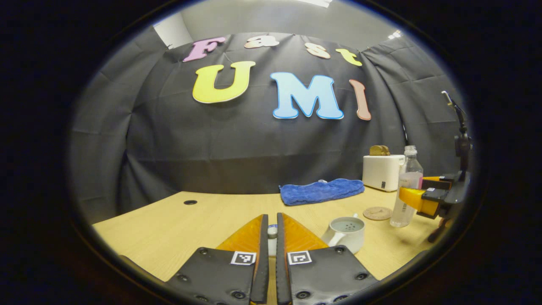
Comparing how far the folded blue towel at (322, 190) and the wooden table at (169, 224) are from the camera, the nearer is the wooden table.
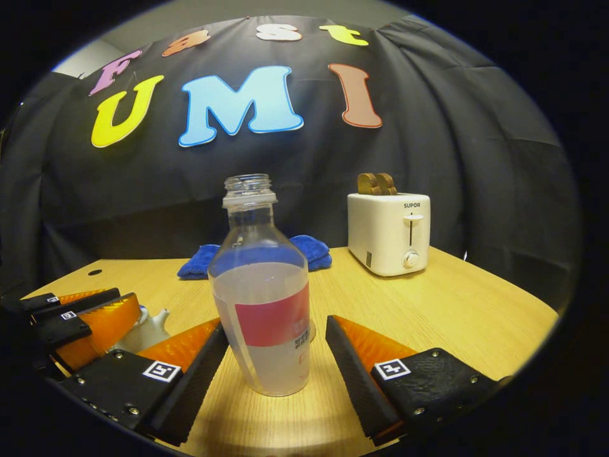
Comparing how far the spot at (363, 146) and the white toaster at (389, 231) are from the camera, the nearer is the white toaster at (389, 231).
